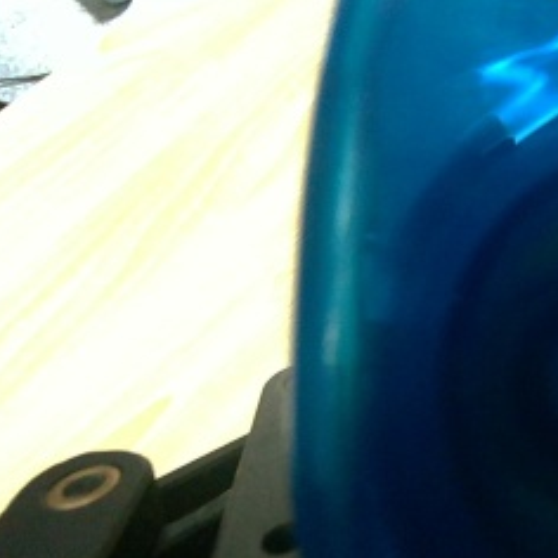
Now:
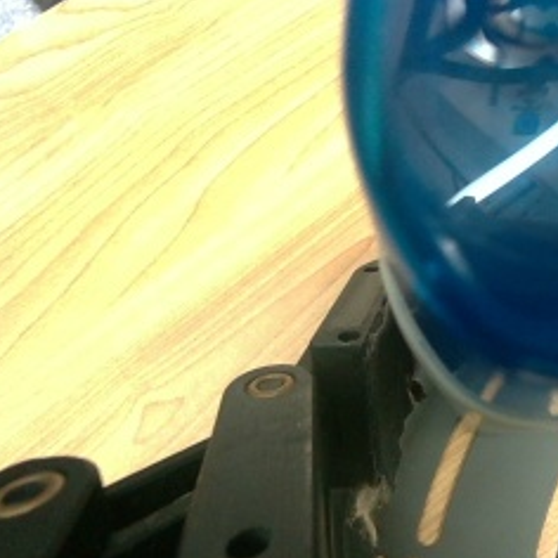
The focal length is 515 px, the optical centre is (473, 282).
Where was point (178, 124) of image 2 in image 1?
[277, 67]
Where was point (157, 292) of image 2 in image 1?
[275, 193]
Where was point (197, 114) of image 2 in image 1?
[291, 59]
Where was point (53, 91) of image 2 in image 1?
[178, 49]
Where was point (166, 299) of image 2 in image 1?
[283, 197]
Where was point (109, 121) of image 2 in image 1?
[224, 69]
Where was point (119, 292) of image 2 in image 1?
[247, 195]
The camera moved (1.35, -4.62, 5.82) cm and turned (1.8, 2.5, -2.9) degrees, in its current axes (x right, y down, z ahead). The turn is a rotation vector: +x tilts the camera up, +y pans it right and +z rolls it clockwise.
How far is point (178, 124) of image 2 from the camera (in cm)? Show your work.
Same point in image 1: (277, 67)
Lens distortion: small
Corrected for the turn = (277, 67) rotated by (-1.8, -2.5, 2.9) degrees = (264, 72)
Shift in x = 264 − 178 = 86 px
Pixels from centre = 264 − 473 = -209 px
Depth = (focal length × move right − pixels from centre × move ahead) ÷ shift = (515 × 1.35 − (-209) × 5.82) ÷ 86 = (695.25 − (-1216.38)) ÷ 86 = 1911.63 ÷ 86 = 22.2 cm
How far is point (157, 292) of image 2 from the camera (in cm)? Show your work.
Same point in image 1: (275, 193)
Lens distortion: small
Corrected for the turn = (275, 193) rotated by (-1.8, -2.5, 2.9) degrees = (254, 198)
Shift in x = 254 − 157 = 97 px
Pixels from centre = 254 − 473 = -219 px
Depth = (focal length × move right − pixels from centre × move ahead) ÷ shift = (515 × 1.35 − (-219) × 5.82) ÷ 97 = (695.25 − (-1274.58)) ÷ 97 = 1969.83 ÷ 97 = 20.3 cm
